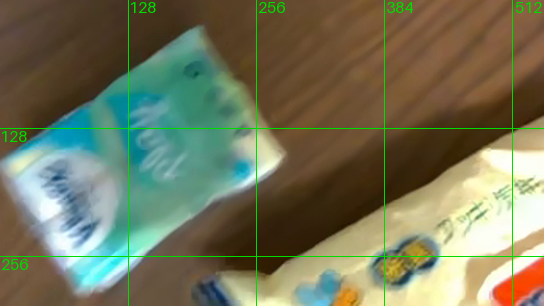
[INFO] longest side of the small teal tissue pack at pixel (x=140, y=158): 7.6cm
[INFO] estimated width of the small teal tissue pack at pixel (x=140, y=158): 4.6cm
